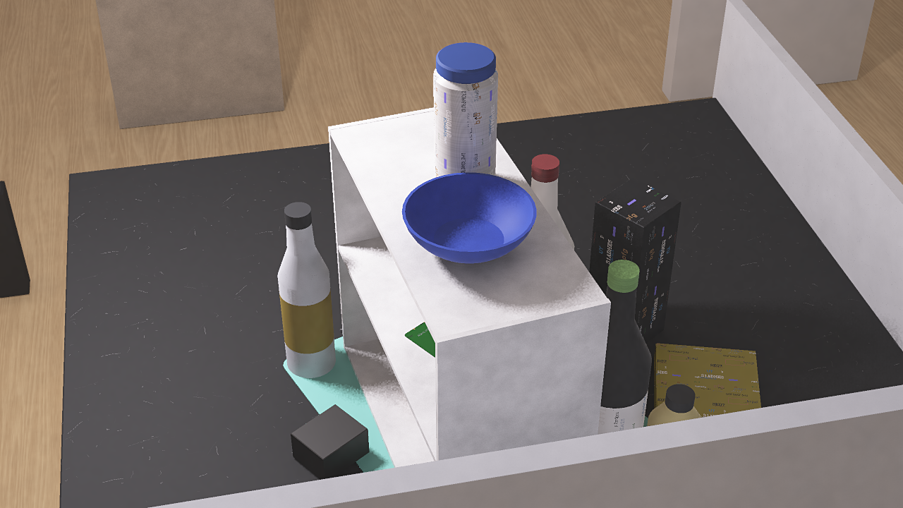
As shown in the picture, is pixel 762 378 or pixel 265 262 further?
pixel 265 262

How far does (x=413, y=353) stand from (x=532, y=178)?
0.759 ft

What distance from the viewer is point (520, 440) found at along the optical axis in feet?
4.041

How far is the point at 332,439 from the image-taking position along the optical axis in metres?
1.415

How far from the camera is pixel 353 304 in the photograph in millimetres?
1549

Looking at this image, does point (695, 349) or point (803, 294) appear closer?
point (695, 349)

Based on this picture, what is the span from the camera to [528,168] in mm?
1910

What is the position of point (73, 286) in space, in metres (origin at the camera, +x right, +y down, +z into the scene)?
(-0.501, 0.043, 1.690)

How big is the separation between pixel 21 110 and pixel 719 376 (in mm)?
2226

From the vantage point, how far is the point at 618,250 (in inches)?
59.34

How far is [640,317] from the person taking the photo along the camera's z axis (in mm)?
1555

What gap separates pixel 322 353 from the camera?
1533mm

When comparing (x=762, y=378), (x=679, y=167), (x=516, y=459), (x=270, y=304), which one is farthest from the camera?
(x=679, y=167)

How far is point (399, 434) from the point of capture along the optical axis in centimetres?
146.7

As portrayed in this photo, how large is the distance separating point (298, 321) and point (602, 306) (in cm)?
46.2

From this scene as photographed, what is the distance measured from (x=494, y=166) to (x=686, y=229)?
589mm

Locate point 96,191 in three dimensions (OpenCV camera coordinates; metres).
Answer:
(-0.519, -0.091, 1.862)

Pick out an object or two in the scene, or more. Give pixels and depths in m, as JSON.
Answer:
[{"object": "bottle", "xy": [305, 298], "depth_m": 1.473}]
